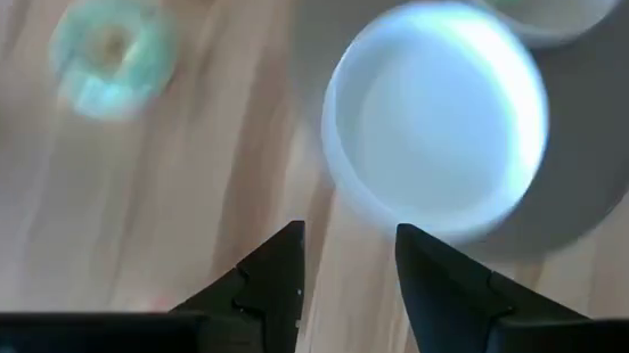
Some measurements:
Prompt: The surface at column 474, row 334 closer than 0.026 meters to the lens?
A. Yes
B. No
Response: B

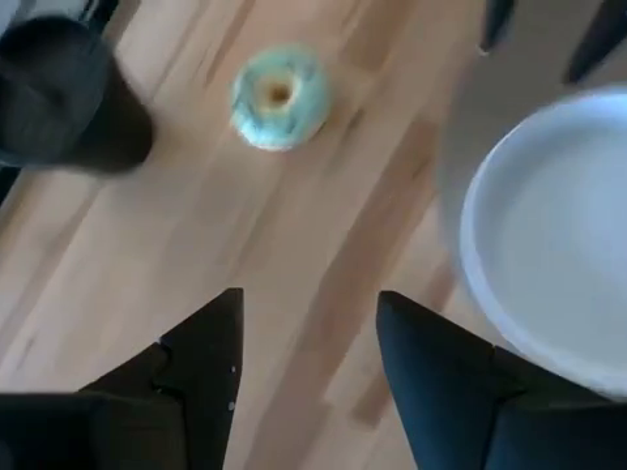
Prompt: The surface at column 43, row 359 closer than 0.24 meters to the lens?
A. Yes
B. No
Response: B

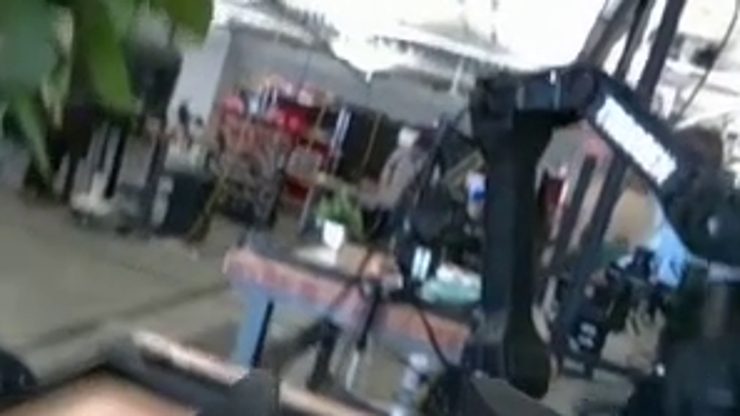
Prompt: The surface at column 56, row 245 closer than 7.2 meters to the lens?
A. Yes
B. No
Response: A

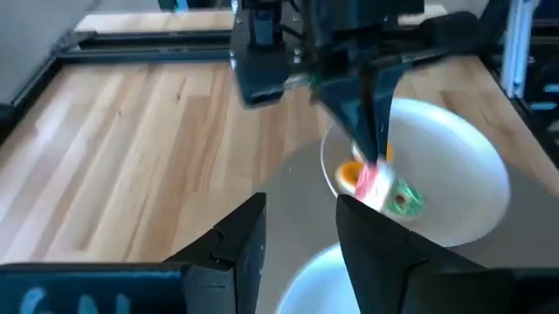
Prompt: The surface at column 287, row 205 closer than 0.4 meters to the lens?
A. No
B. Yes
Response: B

